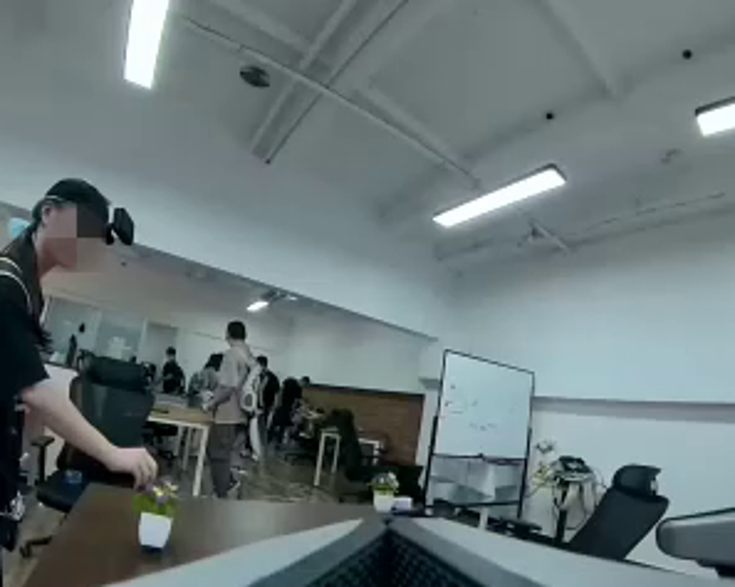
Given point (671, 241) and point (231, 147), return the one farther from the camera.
Point (231, 147)
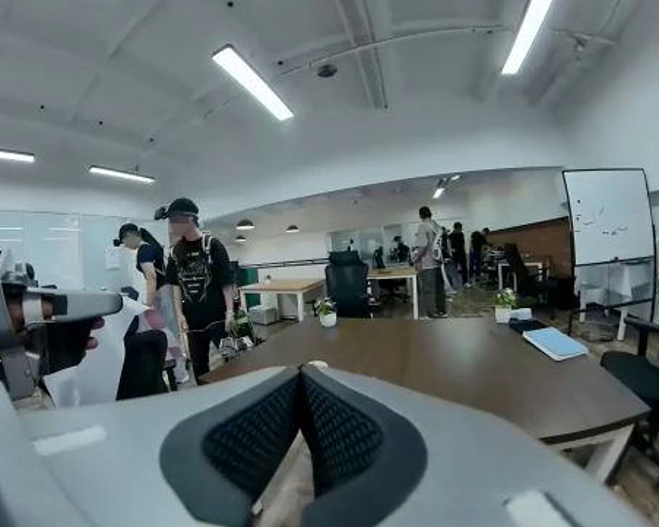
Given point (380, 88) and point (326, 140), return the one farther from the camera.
Point (326, 140)
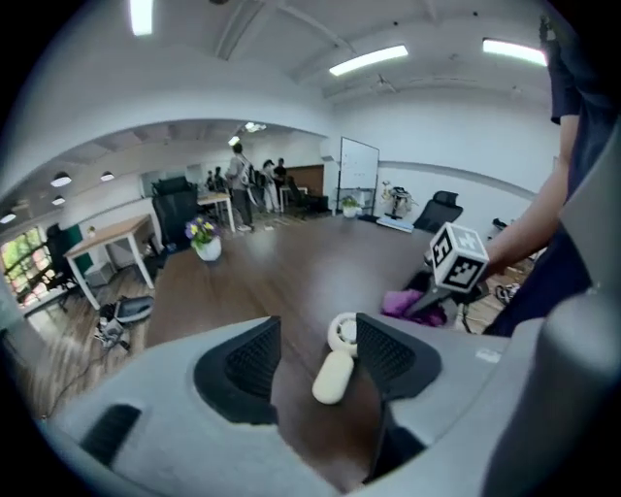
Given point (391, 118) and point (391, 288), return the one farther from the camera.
Point (391, 118)
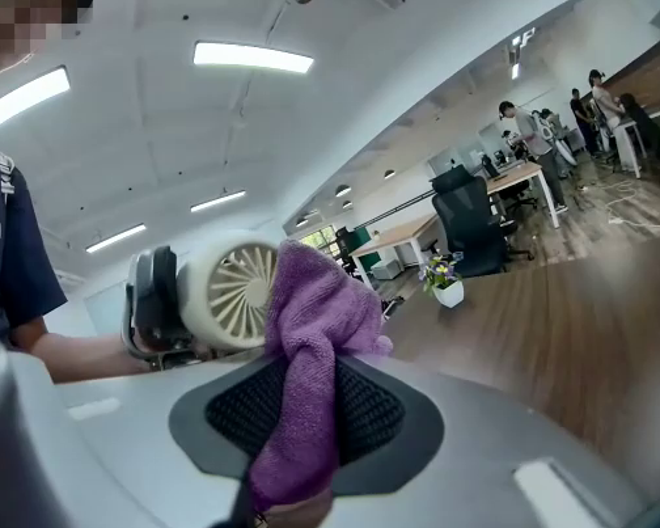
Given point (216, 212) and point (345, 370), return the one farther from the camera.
Point (216, 212)
